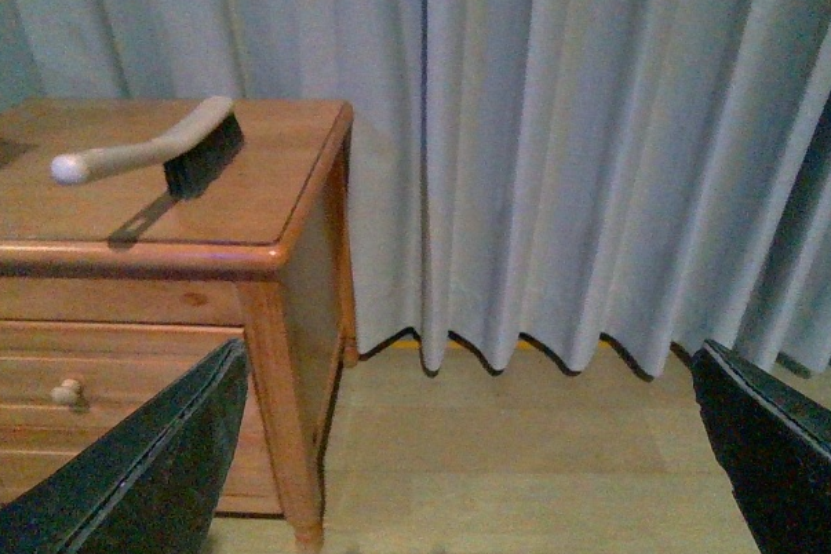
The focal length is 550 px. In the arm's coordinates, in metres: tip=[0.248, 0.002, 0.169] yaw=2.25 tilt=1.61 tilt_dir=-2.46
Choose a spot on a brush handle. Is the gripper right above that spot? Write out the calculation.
Brush handle: at (88, 166)
Spot straight below the gripper: below the image
Gap right in the image ≈ -0.257 m
Gap up in the image ≈ 0.298 m
Image right, in the arm's axes = (cos(yaw), sin(yaw)) = (cos(2.25), sin(2.25)) = (-0.628, 0.778)
Image up, in the arm's axes = (-sin(yaw), cos(yaw)) = (-0.778, -0.628)
Move = gap right · image right + gap up · image up = -0.257 · (-0.628, 0.778) + 0.298 · (-0.778, -0.628) = (-0.070, -0.387) m
New position = tip + move = (0.248, 0.002) + (-0.070, -0.387) = (0.178, -0.385) m
Distance to move = √((-0.070)² + (-0.387)²) = 0.393 m
Lined up (within 0.02 m)? 0.393 ≥ 0.02, so no
